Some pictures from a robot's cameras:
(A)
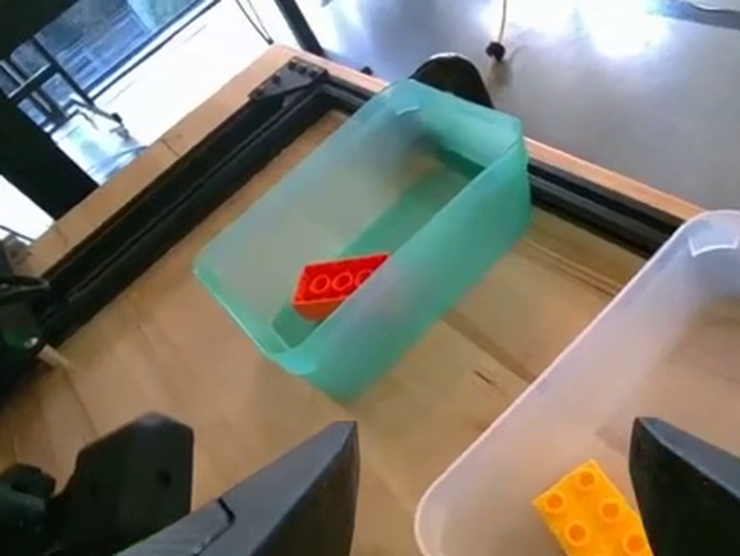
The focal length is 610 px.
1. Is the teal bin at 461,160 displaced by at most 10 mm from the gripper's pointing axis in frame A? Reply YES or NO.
NO
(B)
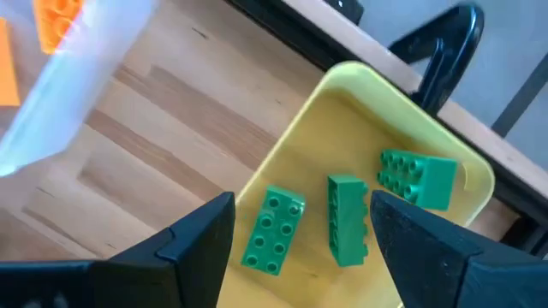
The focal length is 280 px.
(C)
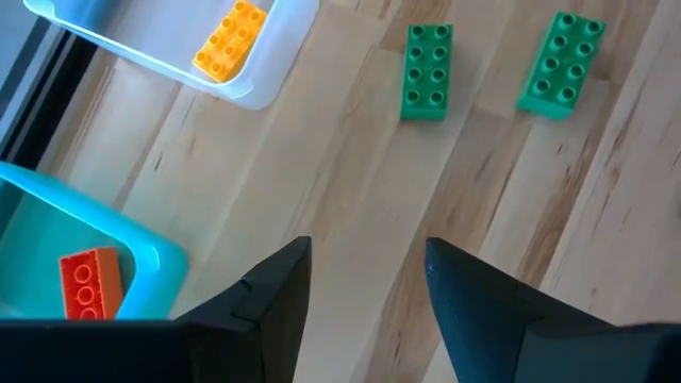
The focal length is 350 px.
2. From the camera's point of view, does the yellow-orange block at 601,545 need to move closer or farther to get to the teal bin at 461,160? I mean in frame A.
Farther
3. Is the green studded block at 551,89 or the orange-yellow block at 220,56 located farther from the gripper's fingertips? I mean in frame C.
The orange-yellow block
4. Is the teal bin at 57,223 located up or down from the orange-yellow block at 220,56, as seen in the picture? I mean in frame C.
Down
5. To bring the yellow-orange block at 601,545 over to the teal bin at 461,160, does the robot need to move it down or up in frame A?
Up
